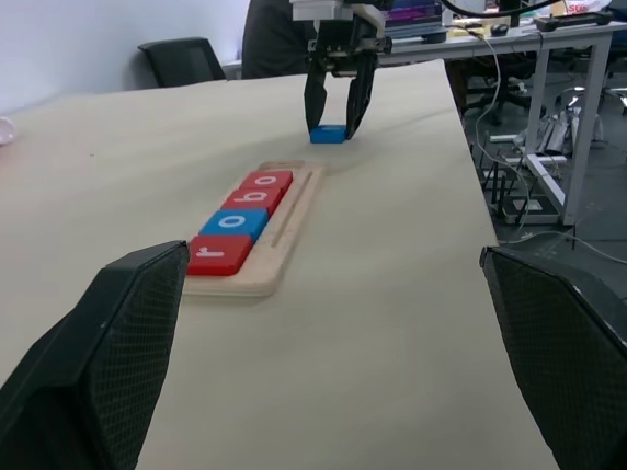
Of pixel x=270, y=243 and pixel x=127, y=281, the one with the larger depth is pixel x=270, y=243.
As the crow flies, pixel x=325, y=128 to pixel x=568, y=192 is 1.278 m.
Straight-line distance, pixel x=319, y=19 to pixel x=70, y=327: 0.331 m.
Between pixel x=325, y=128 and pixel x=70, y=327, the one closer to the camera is pixel x=70, y=327.
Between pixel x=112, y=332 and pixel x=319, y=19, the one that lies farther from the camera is pixel x=319, y=19.
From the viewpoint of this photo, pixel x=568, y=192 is 1.368 m away.
